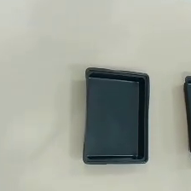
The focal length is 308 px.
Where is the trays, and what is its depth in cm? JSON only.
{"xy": [117, 115], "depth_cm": 64.5}
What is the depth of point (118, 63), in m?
0.645
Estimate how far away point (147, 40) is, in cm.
67.0
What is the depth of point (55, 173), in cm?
59.8
